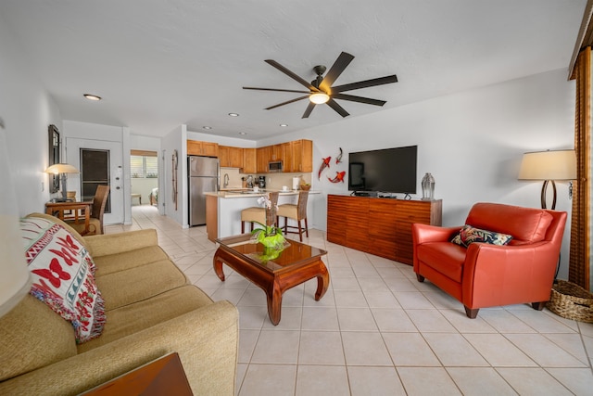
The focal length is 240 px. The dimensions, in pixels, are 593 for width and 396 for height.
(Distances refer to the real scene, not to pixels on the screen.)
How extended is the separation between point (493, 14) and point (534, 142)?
68.2 inches

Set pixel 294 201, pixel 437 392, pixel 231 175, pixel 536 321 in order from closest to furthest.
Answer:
pixel 437 392
pixel 536 321
pixel 294 201
pixel 231 175

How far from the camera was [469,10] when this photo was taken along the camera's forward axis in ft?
5.81

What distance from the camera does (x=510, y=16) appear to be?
183 cm

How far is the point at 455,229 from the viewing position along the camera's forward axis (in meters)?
2.74

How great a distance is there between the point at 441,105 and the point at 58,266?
4293 millimetres

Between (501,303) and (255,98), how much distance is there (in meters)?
3.65

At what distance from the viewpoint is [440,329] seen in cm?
189

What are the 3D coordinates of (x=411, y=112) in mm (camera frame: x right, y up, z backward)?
(1807, 1335, -3748)

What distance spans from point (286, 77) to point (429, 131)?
2.30 m

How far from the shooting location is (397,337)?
1803 mm

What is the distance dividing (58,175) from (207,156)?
270cm

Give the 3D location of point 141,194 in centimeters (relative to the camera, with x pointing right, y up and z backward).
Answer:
(-638, 15, -983)

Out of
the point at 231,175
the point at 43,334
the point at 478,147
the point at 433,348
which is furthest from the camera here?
the point at 231,175

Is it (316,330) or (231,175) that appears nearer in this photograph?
(316,330)

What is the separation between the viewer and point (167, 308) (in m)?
1.34

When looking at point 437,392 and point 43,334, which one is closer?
point 43,334

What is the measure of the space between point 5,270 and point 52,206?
408cm

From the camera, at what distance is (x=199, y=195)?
18.7ft

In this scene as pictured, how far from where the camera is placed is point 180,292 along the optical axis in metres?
1.50

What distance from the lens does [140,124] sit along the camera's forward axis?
5.25m

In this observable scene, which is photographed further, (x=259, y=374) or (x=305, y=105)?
(x=305, y=105)

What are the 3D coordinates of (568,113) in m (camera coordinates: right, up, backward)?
(2.91, 0.90, -2.56)
